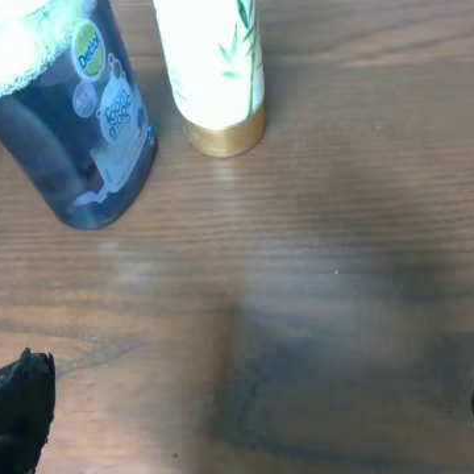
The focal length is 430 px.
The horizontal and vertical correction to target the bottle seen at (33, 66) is 0.082m left and 0.063m up.
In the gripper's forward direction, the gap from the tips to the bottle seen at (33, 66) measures 0.090m.
